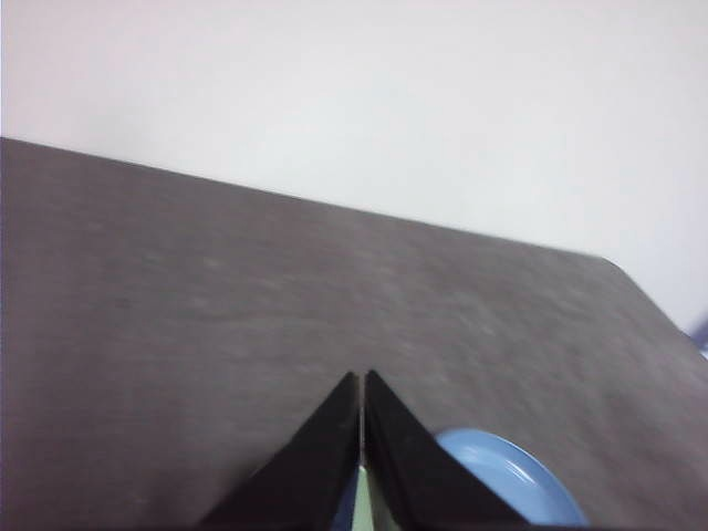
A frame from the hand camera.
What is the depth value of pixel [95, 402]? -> 42.9 cm.
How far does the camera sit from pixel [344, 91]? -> 74.2 cm.
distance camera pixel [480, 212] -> 98.5 cm.
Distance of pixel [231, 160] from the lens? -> 76.2 cm.
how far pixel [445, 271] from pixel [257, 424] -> 47.0 cm.
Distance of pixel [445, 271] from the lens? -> 85.5 cm.
